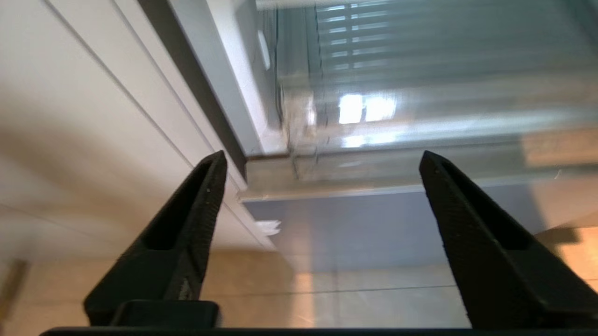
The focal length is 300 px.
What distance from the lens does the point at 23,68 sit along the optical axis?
298 mm

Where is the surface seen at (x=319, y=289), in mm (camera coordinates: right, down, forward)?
(65, 438, 1074)

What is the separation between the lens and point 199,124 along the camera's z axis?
41.0 cm

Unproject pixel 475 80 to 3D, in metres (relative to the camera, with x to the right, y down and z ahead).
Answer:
(0.213, -0.104, 0.372)

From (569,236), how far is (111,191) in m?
1.417

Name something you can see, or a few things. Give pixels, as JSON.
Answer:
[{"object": "pale-blue bottom door", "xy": [373, 224]}]

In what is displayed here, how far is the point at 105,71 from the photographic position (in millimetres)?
308

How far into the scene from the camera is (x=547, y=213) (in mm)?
549

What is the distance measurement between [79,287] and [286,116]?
47.45 inches

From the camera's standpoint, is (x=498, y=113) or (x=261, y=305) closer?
(x=498, y=113)

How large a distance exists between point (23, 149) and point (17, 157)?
30 mm

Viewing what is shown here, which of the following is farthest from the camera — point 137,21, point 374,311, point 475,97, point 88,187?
point 374,311

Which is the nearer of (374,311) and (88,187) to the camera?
(88,187)

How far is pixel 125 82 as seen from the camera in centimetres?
32.6

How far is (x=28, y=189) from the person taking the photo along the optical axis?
20.50 inches

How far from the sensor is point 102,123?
0.383 m

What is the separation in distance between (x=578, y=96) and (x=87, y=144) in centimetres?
65.0

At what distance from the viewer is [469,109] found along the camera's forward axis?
0.391 metres
